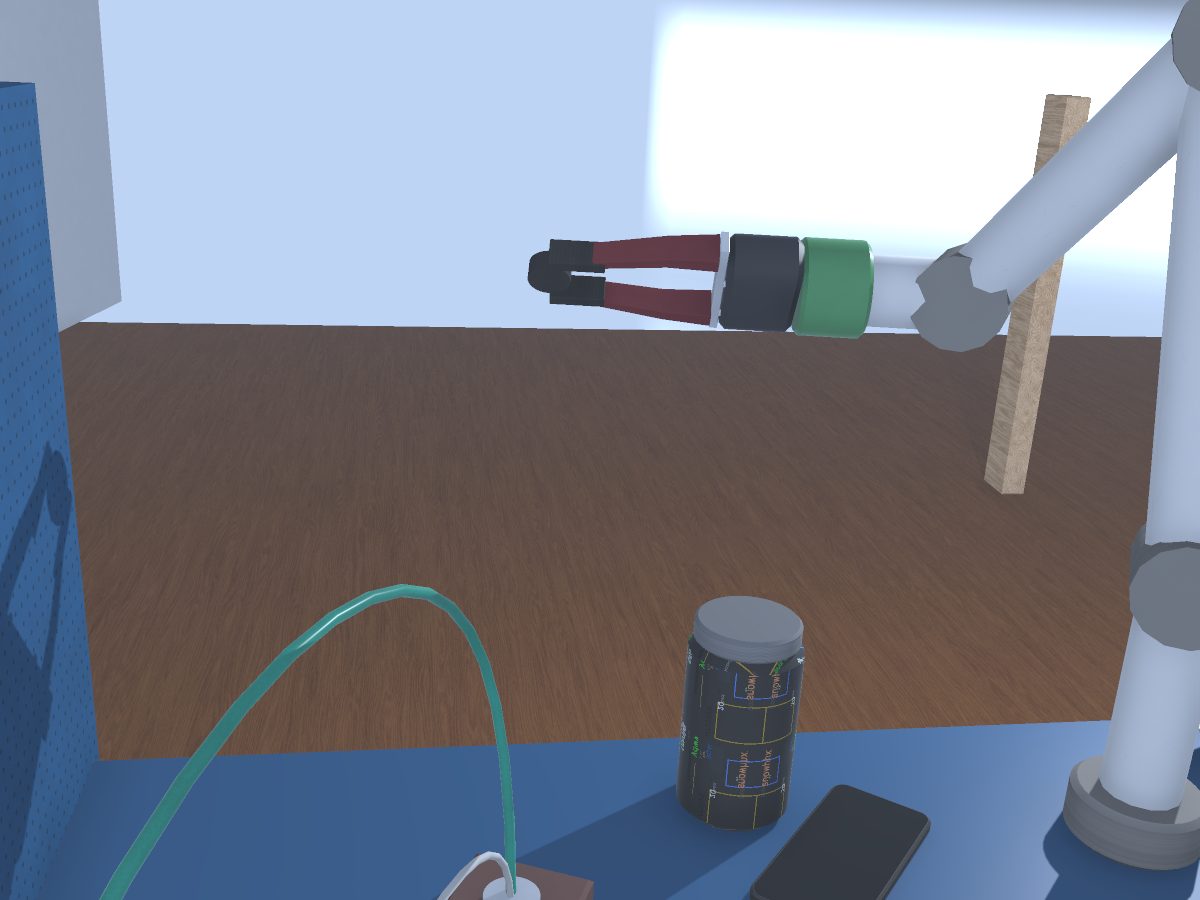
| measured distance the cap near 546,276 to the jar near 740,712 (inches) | 12.8 |
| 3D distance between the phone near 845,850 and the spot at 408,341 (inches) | 168.8 |
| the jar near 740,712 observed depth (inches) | 29.6 |
